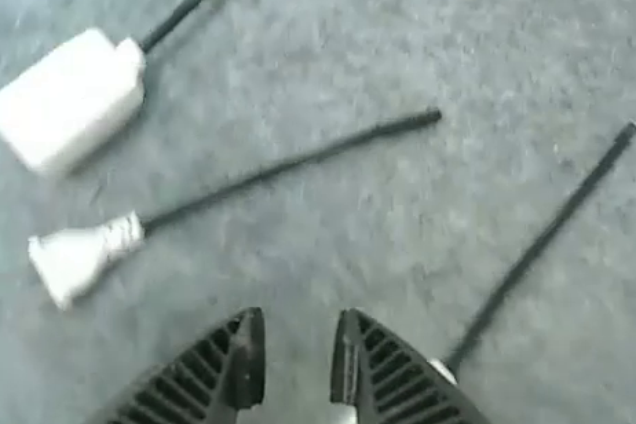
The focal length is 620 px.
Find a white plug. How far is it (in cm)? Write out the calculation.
Location: (72, 258)
Edges: (40, 277), (140, 222)
Apparent size = sqrt((140 - 40)^2 + (277 - 222)^2) = 114 px
Real size ≈ 4.2 cm
Depth = focal length * real size / apparent size = 620 * 4.2 / 114 = 22.8 cm
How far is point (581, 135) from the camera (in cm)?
26.5
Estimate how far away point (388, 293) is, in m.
0.243
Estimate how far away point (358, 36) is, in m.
0.268
